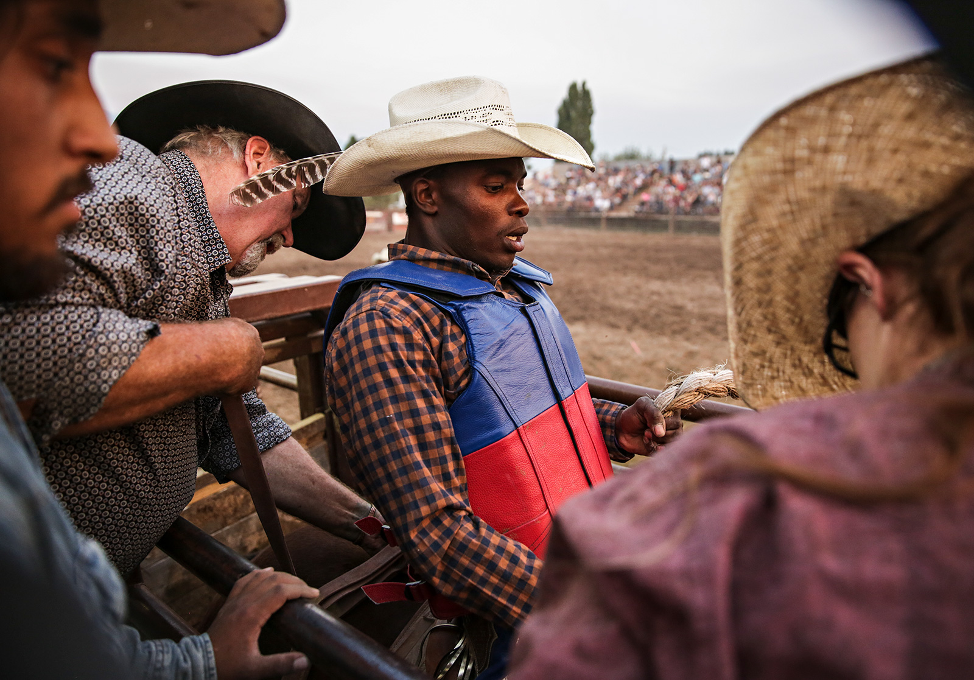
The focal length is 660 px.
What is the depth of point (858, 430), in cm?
39.7
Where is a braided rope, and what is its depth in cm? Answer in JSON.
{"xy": [696, 389], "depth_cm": 100.4}
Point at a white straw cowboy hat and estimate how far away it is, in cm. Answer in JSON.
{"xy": [445, 136], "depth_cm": 89.4}
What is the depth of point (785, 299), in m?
0.580
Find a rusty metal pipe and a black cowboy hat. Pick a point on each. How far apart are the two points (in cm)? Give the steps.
Rusty metal pipe: at (638, 391), depth ≈ 111.3 cm
Black cowboy hat: at (263, 121), depth ≈ 99.8 cm
Gap in the image plane ≈ 72.3 cm
Depth gap = 111.3 − 99.8 = 11.5 cm
Straight-line distance = √(gap in the image plane² + depth gap²) = √(72.3² + 11.5²) = 73.2 cm
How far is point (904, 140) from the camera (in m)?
0.466
